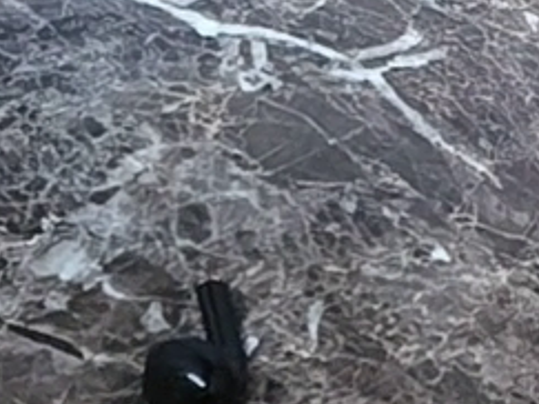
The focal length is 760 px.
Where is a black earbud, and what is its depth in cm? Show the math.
Pixel: (194, 376)
Edges: (149, 351), (245, 351)
Apparent size = 245 − 149 = 96 px
Actual size ≈ 1.7 cm
Depth = focal length × actual size ÷ apparent size = 760 × 1.7 ÷ 96 = 13.5 cm
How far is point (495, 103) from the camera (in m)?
0.18
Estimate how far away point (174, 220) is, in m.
0.16
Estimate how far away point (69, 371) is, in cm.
14.0
